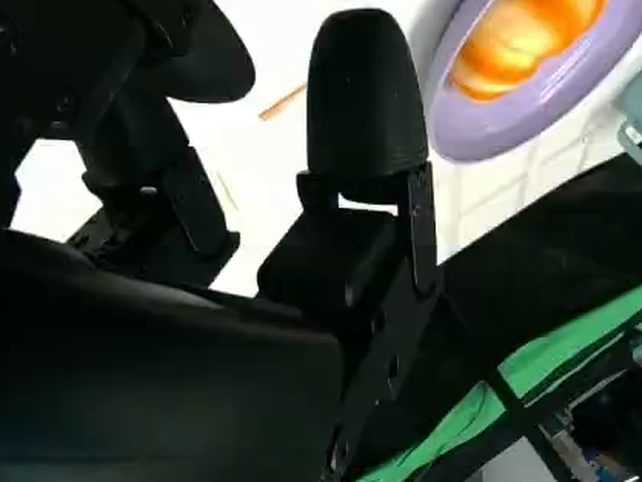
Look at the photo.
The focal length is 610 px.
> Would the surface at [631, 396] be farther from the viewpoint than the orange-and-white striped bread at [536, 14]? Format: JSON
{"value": true}
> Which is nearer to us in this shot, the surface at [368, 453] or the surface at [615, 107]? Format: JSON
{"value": "surface at [615, 107]"}
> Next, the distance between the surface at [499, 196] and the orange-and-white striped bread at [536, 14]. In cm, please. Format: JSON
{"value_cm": 28.2}
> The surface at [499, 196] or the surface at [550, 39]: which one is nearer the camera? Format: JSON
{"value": "surface at [550, 39]"}
